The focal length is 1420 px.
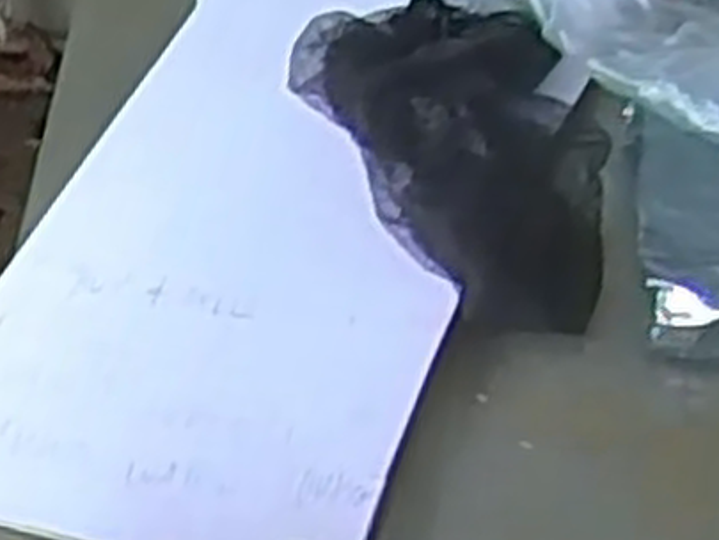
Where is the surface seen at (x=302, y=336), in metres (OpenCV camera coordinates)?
(-0.023, 0.027, 0.586)

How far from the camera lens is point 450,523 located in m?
0.529

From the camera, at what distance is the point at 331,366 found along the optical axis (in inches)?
22.46

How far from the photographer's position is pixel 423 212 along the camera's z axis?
0.600 m

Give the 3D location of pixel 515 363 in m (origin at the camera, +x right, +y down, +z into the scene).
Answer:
(0.063, 0.038, 0.590)

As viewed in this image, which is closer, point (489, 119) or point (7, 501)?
point (7, 501)

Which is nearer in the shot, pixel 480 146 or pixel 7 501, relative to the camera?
pixel 7 501

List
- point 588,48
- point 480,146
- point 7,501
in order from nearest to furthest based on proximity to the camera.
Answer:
point 7,501
point 480,146
point 588,48

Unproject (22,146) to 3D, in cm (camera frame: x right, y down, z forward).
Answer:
(-47.6, -17.3, 196.8)

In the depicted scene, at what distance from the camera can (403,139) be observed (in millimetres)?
633

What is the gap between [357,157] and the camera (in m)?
0.647

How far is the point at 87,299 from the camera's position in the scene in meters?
0.617

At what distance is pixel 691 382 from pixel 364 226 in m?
0.148

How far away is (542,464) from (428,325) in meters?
0.072

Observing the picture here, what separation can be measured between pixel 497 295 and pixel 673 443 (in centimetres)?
9.0

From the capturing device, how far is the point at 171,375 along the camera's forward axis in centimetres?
58.2

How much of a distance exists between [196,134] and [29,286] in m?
0.120

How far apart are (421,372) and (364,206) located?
0.290ft

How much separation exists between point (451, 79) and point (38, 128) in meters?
1.454

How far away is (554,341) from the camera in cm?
59.7

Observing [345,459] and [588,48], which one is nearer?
[345,459]

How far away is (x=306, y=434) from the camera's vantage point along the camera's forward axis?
1.815ft

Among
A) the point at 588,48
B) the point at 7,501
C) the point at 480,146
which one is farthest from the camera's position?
the point at 588,48
